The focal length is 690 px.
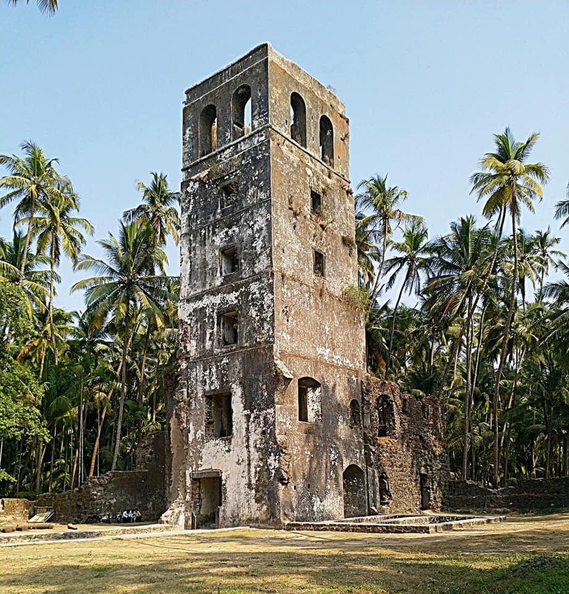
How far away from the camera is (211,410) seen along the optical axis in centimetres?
2125

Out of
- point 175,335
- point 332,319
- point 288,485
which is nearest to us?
point 288,485

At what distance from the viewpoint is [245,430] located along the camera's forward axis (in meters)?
19.8

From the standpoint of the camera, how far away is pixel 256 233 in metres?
21.2

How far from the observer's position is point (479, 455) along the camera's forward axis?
41.0 metres

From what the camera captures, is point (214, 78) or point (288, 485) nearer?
point (288, 485)

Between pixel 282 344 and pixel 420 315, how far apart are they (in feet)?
53.5

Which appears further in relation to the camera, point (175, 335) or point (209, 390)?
point (175, 335)

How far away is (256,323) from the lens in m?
20.4

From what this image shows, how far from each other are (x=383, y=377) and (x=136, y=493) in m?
14.6

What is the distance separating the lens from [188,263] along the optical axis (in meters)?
23.1

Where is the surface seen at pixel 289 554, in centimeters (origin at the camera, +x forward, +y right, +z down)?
(1206, 8, 448)

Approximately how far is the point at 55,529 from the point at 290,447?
824cm

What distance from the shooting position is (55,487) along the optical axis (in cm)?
3888

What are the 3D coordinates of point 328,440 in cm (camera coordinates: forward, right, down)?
(2097, 132, 432)

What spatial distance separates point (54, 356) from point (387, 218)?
682 inches

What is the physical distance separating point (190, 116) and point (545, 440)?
2913 cm

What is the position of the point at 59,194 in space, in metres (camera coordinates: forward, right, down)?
(31.12, -10.11, -4.59)

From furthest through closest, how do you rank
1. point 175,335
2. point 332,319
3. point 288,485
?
1. point 175,335
2. point 332,319
3. point 288,485

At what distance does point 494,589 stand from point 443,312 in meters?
25.2

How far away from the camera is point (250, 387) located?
20.1 m

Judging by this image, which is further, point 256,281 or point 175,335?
point 175,335

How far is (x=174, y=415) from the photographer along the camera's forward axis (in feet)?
71.7
